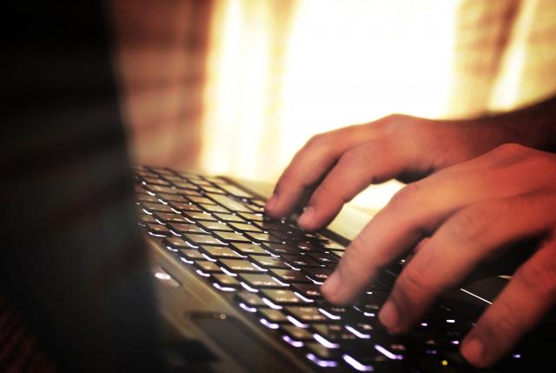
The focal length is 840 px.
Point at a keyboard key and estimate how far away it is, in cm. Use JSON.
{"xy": [260, 280], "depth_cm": 26.3}
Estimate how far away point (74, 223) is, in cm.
19.9
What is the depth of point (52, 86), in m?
0.198
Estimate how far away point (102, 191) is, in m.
0.199
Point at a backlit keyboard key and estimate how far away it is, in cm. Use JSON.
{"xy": [239, 265], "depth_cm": 27.3}
